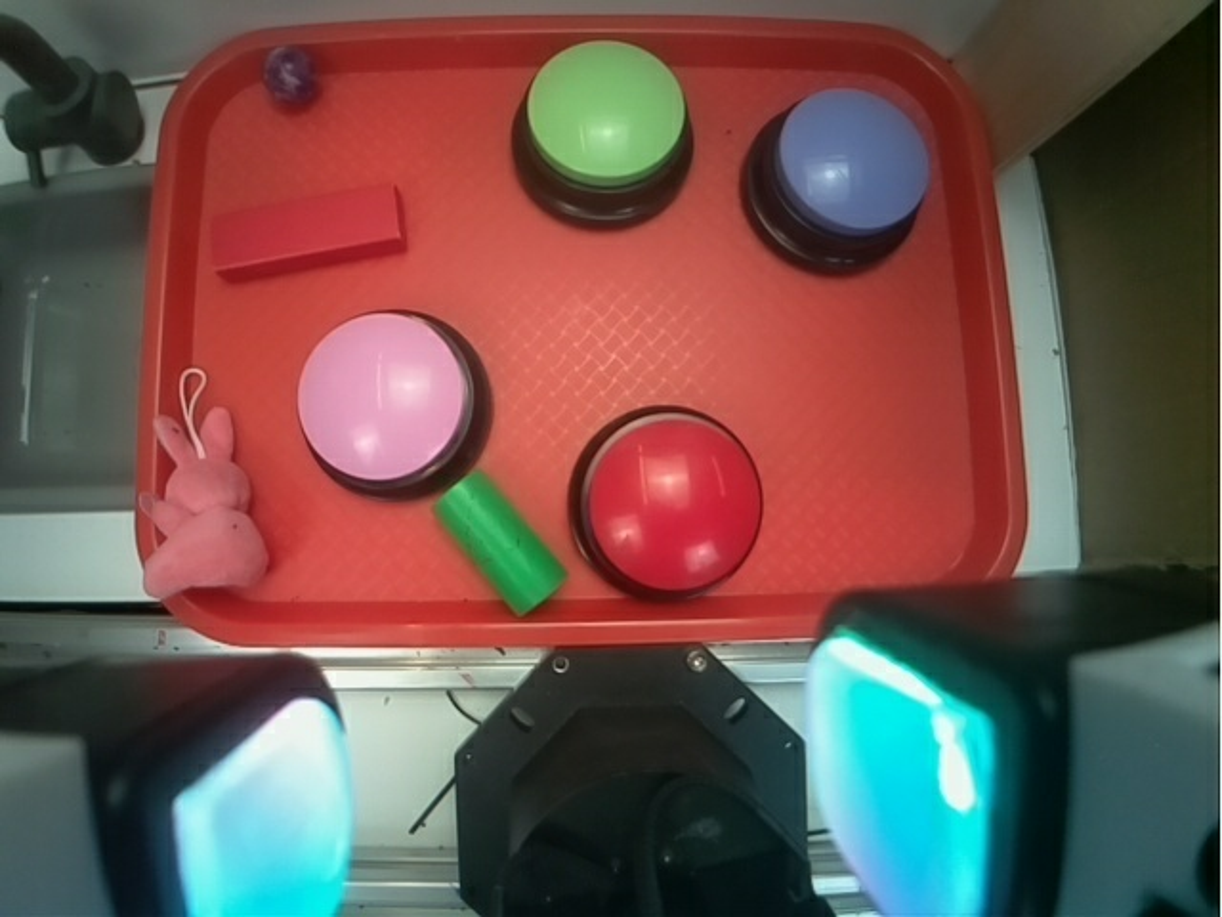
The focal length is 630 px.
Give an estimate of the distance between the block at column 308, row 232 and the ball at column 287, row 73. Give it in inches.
Looks like 3.2 in.
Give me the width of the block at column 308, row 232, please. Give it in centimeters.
Roughly 3.1 cm.
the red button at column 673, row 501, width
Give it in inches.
Just about 3.2 in.
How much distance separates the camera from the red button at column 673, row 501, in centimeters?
It's roughly 25.4 cm from the lens.
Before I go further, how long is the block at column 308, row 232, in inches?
It measures roughly 3.7 in.
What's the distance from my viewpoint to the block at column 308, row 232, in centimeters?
It's roughly 28.5 cm from the lens.
